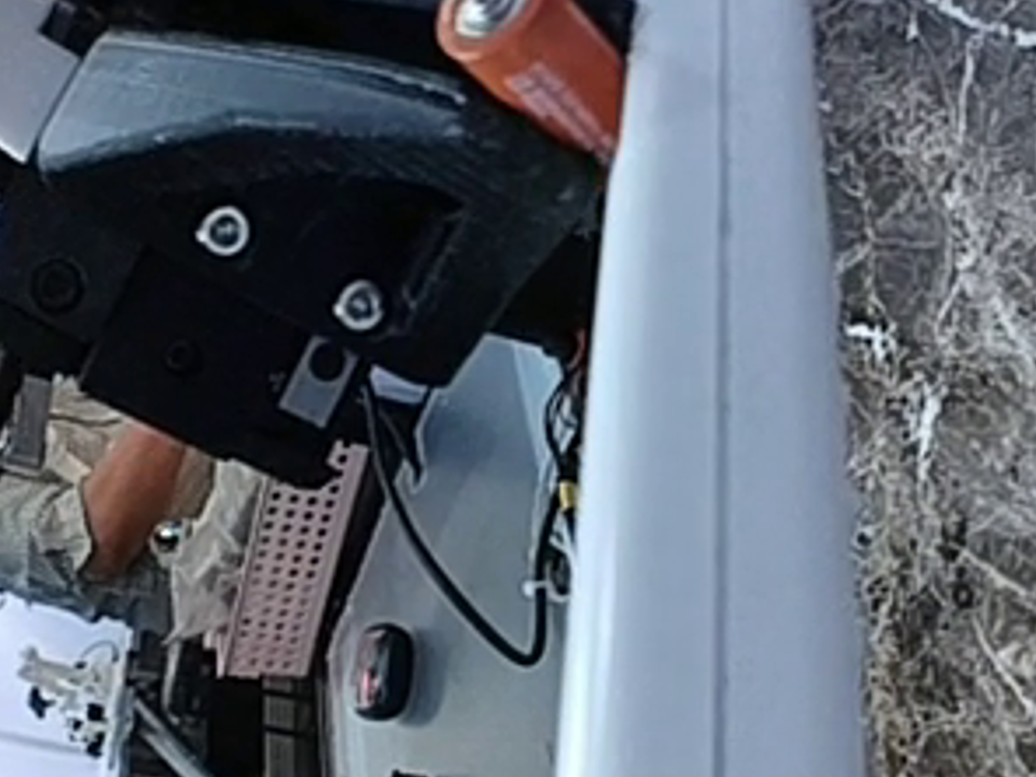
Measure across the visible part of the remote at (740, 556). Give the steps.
True span ≈ 1.6 cm
Edge pixels: (577, 554), (853, 558)
Span in the image = √((853 - 577)² + (558 - 554)²) = 276 px
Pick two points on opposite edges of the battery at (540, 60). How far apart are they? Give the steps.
True span ≈ 1.0 cm
Edge pixels: (499, 102), (586, 15)
Span in the image = √((586 - 499)² + (102 - 15)²) = 123 px
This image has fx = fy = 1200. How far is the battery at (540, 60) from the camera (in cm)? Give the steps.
Distance from the camera = focal length · true span / span in the image = 1200 · 1.0 / 123 = 9.8 cm
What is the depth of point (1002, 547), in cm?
32.1
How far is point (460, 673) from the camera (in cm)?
66.7
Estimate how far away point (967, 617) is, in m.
0.33
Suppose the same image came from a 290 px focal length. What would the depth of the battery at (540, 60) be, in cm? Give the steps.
Distance from the camera = focal length · true span / span in the image = 290 · 1.0 / 123 = 2.4 cm
